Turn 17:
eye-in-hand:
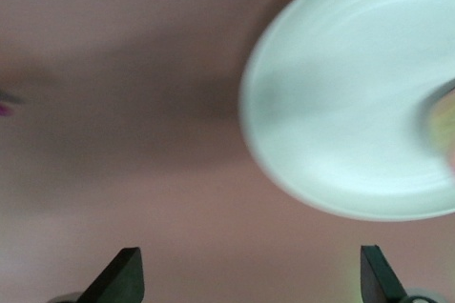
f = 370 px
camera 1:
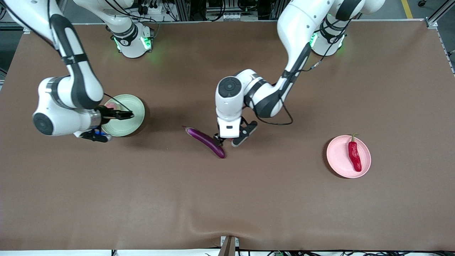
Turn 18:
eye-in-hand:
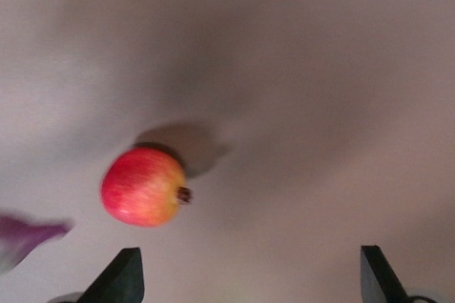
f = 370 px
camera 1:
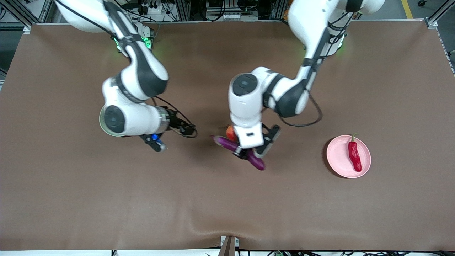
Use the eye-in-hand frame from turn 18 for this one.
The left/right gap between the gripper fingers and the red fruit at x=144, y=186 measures 4 in to the left.
